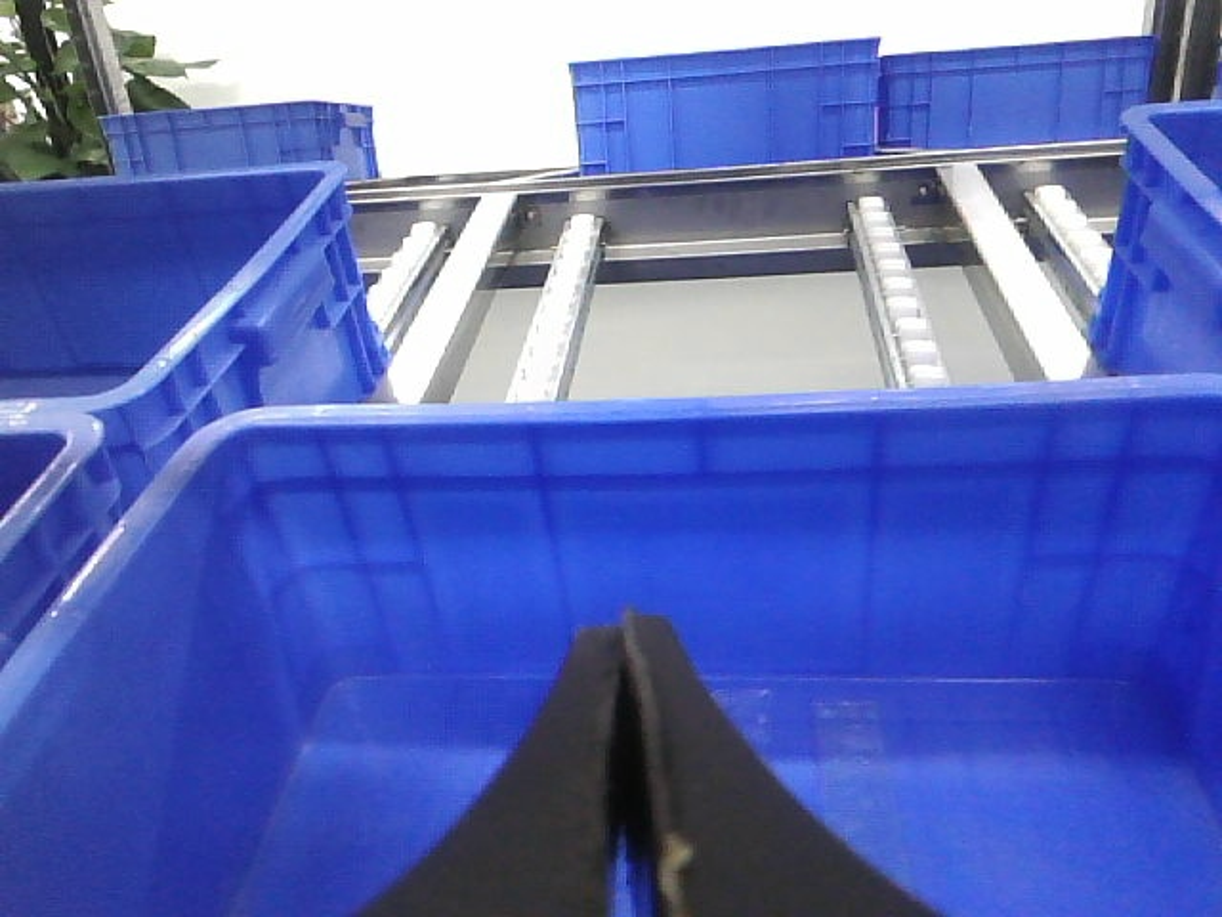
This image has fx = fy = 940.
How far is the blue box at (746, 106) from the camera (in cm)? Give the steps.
True size ≈ 42.6 cm
Endpoints: (577, 121), (877, 96)
Size in the image = √((877 − 577)² + (121 − 96)²) = 301 px
Distance = focal length × true size / size in the image = 940 × 42.6 / 301 = 133.0 cm
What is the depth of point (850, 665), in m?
0.451
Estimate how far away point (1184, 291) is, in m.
0.533
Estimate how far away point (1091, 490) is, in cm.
38.1
